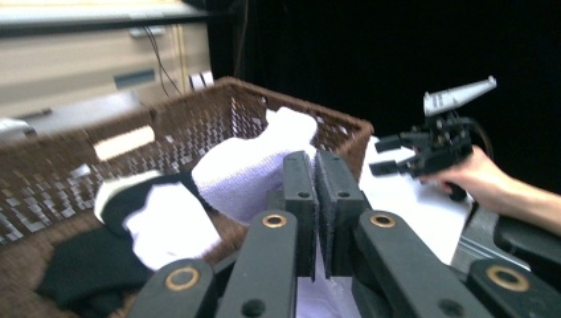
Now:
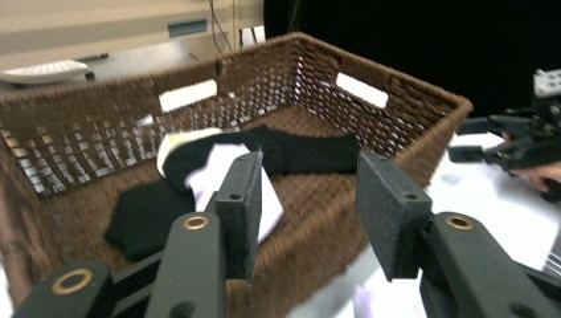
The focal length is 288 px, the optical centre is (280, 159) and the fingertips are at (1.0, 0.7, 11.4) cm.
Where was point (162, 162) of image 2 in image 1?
[100, 208]
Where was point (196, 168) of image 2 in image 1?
[134, 210]
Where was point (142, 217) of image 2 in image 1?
[78, 265]
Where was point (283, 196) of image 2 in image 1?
[222, 227]
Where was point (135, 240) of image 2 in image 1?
[70, 288]
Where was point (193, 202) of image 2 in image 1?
[131, 243]
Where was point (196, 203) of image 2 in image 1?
[134, 243]
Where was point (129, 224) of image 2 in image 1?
[64, 275]
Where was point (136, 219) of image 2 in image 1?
[72, 267]
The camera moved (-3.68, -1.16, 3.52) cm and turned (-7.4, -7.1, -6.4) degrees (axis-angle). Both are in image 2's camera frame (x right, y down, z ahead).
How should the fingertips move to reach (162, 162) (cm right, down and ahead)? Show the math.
Match in image 1: (100, 208)
Lens distortion: small, but there's too little parallax to triangulate reliably
Estimated depth ≈ 33.4 cm
Right of the camera ≈ -13.9 cm
Down from the camera ≈ 0.4 cm
From the fingertips = (right, down, depth) - fingertips = (-13.9, 0.4, 33.4) - (1.0, 0.7, 11.4) = (-14.9, -0.3, 22.0) cm
Between the fingers? no
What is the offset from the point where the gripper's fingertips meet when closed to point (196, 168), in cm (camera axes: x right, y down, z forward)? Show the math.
Match in image 1: (134, 210)
Lens distortion: small
With the camera's turn undone = (134, 210) rotated by (7.4, 7.1, 6.4) degrees = (175, 157)
Shift in x = 175 - 196 = -21 px
Pixels from centre = 175 - 280 = -105 px
Depth = (focal length * move right - pixels from centre * move ahead) / shift = (288 * (-3.68) - (-105) * 3.52) / (-21) = (-1059.84 - (-369.6)) / (-21) = -690.24 / (-21) = 32.9 cm
Right of the camera = (x - centre x) * depth / focal length = (196 - 280) * 32.9 / 288 = -9.6 cm
Down from the camera = (y - centre y) * depth / focal length = (168 - 159) * 32.9 / 288 = 1.0 cm
From the fingertips = (right, down, depth) - fingertips = (-9.6, 1.0, 32.9) - (1.0, 0.7, 11.4) = (-10.6, 0.3, 21.5) cm
Between the fingers? no
